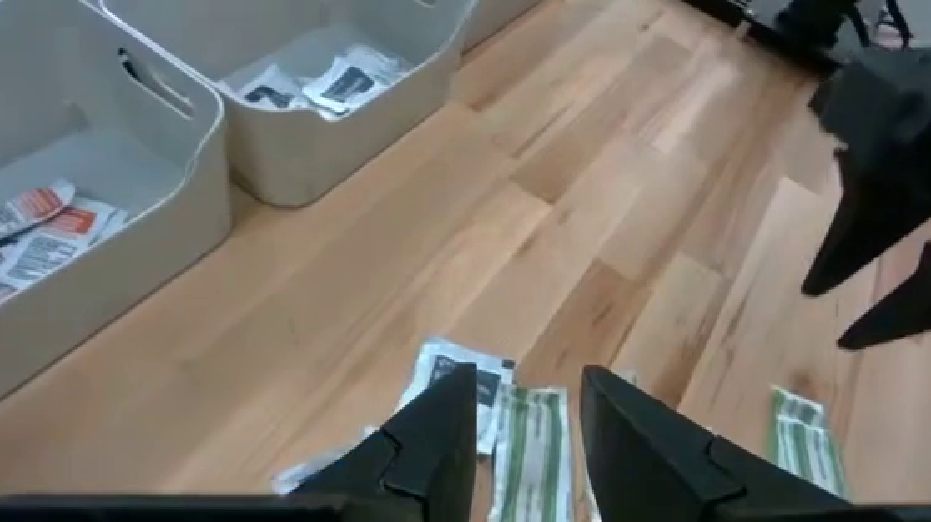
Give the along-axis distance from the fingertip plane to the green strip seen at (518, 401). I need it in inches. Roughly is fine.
About 6 in, forward only.
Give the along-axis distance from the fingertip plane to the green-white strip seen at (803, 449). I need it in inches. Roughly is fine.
About 6 in, forward only.
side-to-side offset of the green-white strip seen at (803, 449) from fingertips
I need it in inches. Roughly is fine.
7 in right.
